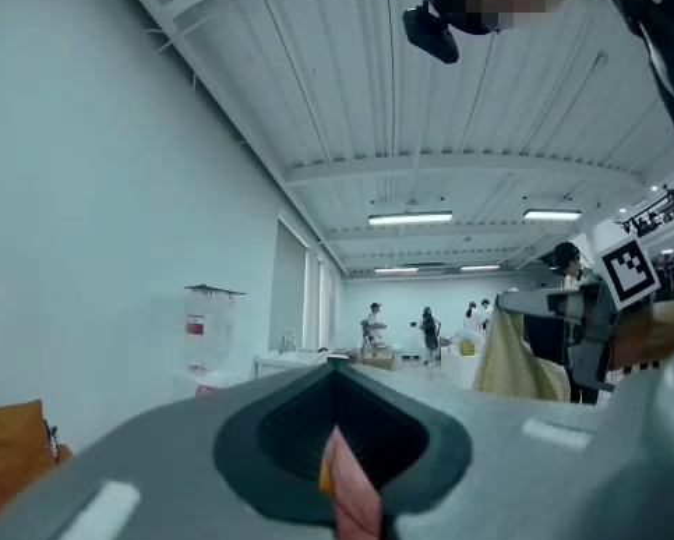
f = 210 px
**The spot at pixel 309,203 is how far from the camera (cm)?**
300 centimeters

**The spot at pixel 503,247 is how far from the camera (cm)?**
418 centimeters

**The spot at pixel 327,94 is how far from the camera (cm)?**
138 centimeters

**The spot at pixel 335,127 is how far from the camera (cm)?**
173 centimeters

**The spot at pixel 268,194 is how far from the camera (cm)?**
221 centimeters

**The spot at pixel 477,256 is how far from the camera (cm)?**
438 centimeters

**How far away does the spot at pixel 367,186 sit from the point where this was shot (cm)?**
261 centimeters

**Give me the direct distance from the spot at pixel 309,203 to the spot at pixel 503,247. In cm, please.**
446 centimeters

